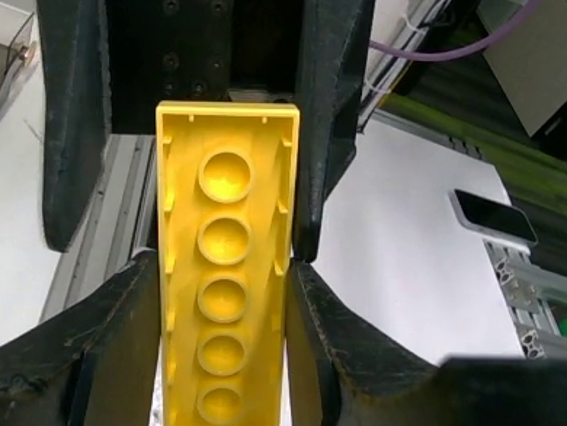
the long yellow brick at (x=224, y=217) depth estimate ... 0.13m
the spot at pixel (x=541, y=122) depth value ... 3.77m
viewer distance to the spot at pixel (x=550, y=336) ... 0.78m
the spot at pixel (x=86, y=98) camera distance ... 0.15m
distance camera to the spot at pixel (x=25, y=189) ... 0.56m
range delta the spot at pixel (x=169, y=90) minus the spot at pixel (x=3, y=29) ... -0.52m
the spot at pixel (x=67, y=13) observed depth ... 0.14m
